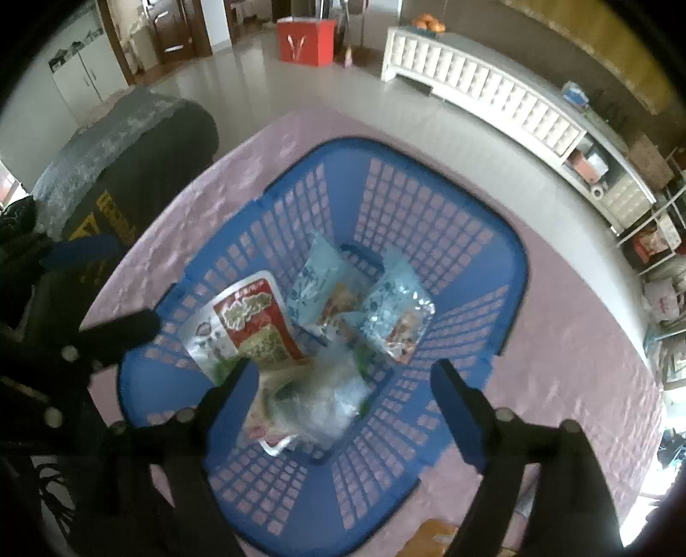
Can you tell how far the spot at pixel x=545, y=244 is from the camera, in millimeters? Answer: The camera is 310 millimeters from the spot at pixel x=545, y=244.
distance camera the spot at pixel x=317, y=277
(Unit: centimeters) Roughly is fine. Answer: Somewhere near 23 centimeters.
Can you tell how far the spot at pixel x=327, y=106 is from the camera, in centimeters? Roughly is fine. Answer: Its depth is about 110 centimeters.
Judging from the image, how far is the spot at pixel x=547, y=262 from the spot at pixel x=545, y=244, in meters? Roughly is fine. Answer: Around 0.03 meters, point to point.
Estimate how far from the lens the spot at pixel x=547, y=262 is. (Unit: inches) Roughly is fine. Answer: 12 inches from the camera.
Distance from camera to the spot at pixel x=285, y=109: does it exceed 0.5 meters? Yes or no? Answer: yes
